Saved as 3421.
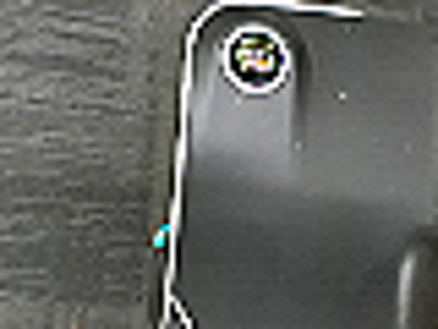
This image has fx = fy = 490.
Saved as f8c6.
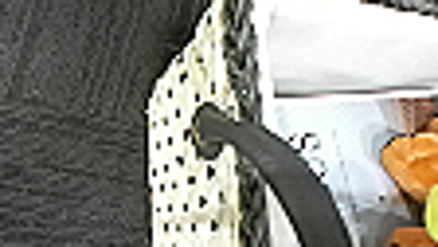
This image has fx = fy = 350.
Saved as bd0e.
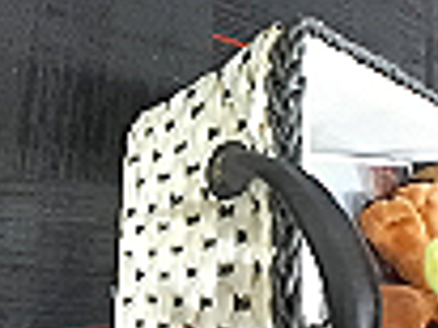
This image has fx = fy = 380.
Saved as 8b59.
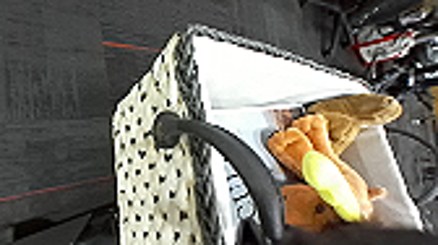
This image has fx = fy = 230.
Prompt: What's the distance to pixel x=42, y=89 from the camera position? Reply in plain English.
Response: Estimated at 66cm.

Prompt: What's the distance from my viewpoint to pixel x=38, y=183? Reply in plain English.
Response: Close to 63cm.

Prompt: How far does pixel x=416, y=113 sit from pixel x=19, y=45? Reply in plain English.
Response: Looks like 433cm.

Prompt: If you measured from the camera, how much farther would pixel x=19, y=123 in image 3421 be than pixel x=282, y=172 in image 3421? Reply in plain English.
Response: Pixel x=19, y=123 in image 3421 is 25cm farther back.

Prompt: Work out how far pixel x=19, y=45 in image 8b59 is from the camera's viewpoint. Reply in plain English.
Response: Roughly 63cm from the viewpoint.

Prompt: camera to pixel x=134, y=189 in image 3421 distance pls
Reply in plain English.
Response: About 67cm from the camera.

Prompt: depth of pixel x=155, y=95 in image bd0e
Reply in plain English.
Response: 58cm.

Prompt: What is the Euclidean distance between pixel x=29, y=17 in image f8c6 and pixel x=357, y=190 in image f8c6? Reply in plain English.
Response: Roughly 31cm in a straight line.

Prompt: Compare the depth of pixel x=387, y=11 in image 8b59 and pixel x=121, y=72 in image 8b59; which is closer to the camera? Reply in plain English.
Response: Pixel x=121, y=72 in image 8b59, it seems.

